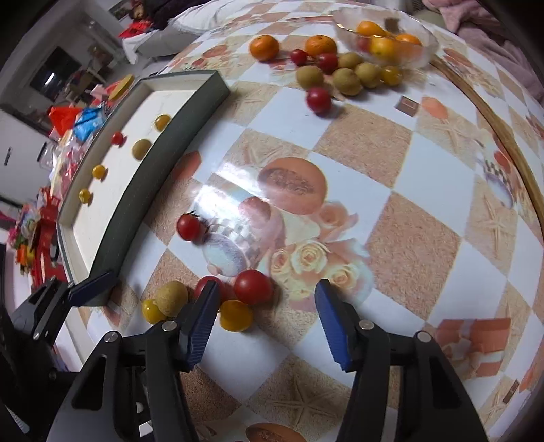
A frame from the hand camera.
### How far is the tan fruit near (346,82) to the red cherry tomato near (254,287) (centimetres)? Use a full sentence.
distance from the tan fruit near (346,82) to the red cherry tomato near (254,287) is roughly 17.7 cm

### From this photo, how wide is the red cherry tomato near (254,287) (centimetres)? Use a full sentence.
The real width of the red cherry tomato near (254,287) is roughly 2.3 cm.

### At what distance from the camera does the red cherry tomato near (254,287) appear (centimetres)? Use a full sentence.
The camera sees the red cherry tomato near (254,287) at a depth of 12.2 cm.

